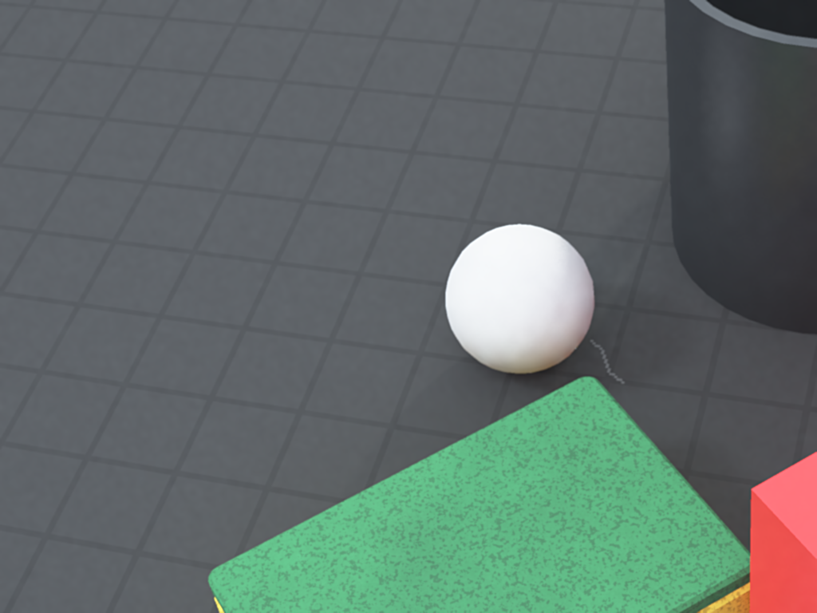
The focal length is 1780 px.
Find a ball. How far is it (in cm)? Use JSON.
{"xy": [519, 298], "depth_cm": 45.9}
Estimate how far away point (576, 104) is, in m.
0.561
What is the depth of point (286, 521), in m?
0.464
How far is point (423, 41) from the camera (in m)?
0.593
